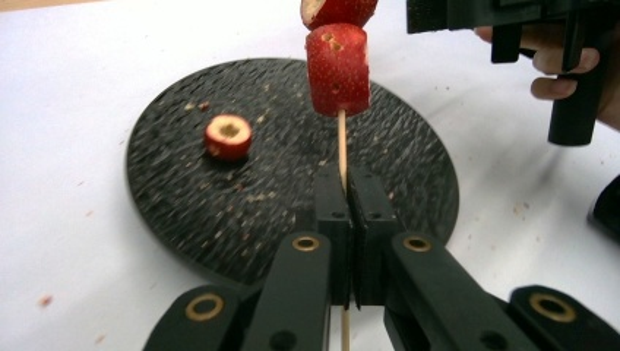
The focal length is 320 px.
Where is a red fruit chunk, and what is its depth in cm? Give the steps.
Pixel: (337, 51)
Edges: (335, 24), (340, 108)
Span in pixels = √((340 − 335)² + (108 − 24)²) = 84 px
True span ≈ 2.6 cm
Distance = focal length × true span / span in pixels = 320 × 2.6 / 84 = 9.9 cm
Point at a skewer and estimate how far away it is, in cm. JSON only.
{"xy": [342, 176], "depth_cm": 10.5}
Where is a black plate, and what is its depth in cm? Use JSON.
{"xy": [220, 209], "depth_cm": 17.5}
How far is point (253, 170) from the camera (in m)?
0.202
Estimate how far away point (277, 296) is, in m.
0.056
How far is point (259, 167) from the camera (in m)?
0.205
